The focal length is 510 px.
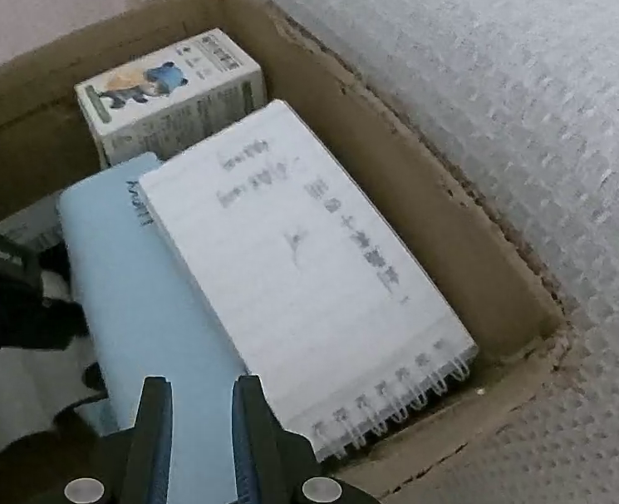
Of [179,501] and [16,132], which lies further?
[16,132]

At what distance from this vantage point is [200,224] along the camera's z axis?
0.627ft

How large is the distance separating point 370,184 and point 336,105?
0.112 feet

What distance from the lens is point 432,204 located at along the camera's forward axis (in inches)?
6.75

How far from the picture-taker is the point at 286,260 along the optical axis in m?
0.18

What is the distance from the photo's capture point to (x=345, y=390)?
166mm

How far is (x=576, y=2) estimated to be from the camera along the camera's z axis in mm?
143

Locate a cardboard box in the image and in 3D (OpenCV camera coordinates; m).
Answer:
[435, 186], at (0.043, -0.021, 0.167)

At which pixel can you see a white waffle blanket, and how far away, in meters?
(569, 162), 0.133 meters

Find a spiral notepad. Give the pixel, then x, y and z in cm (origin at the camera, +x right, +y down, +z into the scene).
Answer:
(302, 271), at (-0.2, 0.7, 18.3)

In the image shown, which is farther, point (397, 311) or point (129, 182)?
point (129, 182)

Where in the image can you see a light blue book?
[144, 296]

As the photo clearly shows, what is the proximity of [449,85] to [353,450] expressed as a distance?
0.402 ft

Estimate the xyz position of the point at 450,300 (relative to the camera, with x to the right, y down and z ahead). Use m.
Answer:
(0.051, 0.017, 0.177)

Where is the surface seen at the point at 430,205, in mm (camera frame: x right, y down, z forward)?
(42, -16, 172)

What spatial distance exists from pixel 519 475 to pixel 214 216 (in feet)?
0.52

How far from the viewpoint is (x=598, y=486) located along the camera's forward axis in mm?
145

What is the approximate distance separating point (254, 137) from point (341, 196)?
0.146 ft

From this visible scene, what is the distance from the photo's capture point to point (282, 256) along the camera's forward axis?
0.18 m

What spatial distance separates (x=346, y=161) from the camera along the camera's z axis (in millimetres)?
206
